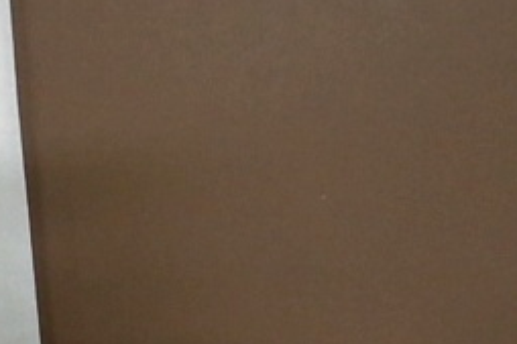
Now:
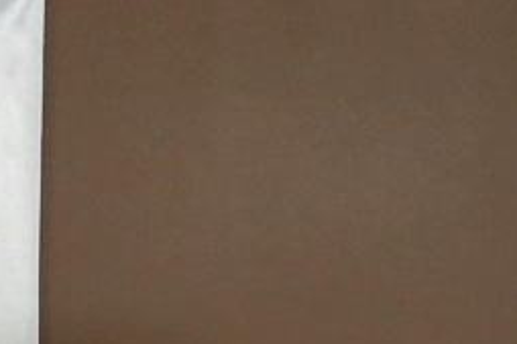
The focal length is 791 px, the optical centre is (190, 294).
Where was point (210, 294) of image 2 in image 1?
[276, 129]
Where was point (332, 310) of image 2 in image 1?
[454, 142]
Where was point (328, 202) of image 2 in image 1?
out of view
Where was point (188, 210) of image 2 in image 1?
[238, 1]
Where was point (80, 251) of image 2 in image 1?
[78, 76]
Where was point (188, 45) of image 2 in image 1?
out of view
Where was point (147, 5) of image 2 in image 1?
out of view
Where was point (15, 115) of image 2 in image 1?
out of view
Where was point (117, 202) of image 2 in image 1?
out of view
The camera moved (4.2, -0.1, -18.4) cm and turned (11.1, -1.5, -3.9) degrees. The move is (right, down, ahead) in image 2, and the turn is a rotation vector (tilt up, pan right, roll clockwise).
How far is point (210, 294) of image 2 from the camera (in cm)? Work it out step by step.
Same point in image 1: (276, 129)
Lens distortion: small
Corrected for the turn = (276, 129) rotated by (-11.1, 1.5, 3.9) degrees = (301, 291)
Disparity in x = 301 - 210 = 91 px
Pixels from centre = 301 - 190 = 111 px
Depth = (focal length * move right - pixels from centre * move ahead) / disparity = (791 * 4.2 - 111 * (-18.4)) / 91 = (3322.2 - (-2042.4)) / 91 = 5364.6 / 91 = 59.0 cm
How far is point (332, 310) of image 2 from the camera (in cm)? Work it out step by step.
Same point in image 1: (454, 142)
Lens distortion: small
Corrected for the turn = (454, 142) rotated by (-11.1, 1.5, 3.9) degrees = (477, 315)
Disparity in x = 477 - 332 = 145 px
Pixels from centre = 477 - 190 = 287 px
Depth = (focal length * move right - pixels from centre * move ahead) / disparity = (791 * 4.2 - 287 * (-18.4)) / 145 = (3322.2 - (-5280.8)) / 145 = 8603 / 145 = 59.3 cm
